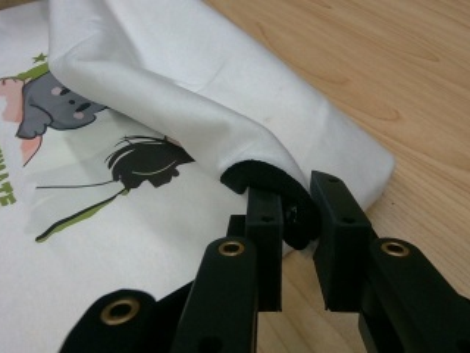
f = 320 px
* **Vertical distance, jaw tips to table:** 4.2 centimetres.
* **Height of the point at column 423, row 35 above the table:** 0.0 centimetres.
